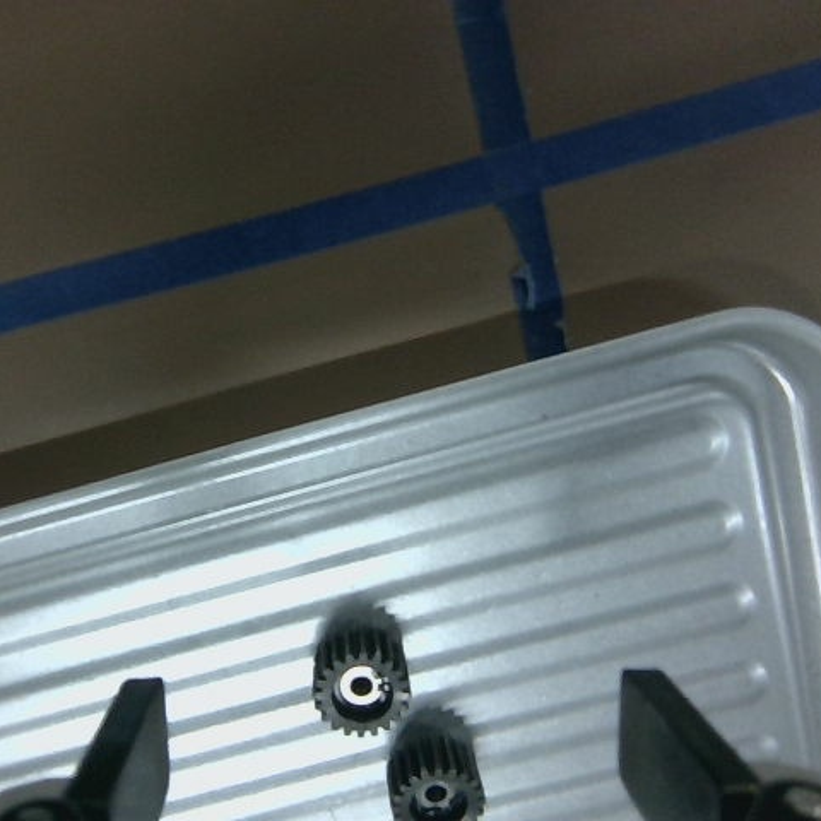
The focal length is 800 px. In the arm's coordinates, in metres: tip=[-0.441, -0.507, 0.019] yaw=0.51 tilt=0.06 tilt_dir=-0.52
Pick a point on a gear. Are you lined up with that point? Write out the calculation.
Gear: pixel (363, 683)
Spot straight below the gripper: (382, 663)
Offset right in the image ~ -0.004 m
Offset up in the image ~ -0.006 m
Image right, in the arm's axes = (cos(yaw), sin(yaw)) = (cos(0.51), sin(0.51)) = (0.873, 0.488)
Image up, in the arm's axes = (-sin(yaw), cos(yaw)) = (-0.488, 0.873)
Move = offset right * image right + offset up * image up = -0.004 * (0.873, 0.488) + (-0.006) * (-0.488, 0.873) = (-0.001, -0.007) m
New position = tip + move = (-0.441, -0.507) + (-0.001, -0.007) = (-0.442, -0.514) m
Distance to move = sqrt((-0.001)**2 + (-0.007)**2) = 0.007 m
Lined up (within 0.02 m)? 0.007 < 0.02, so yes
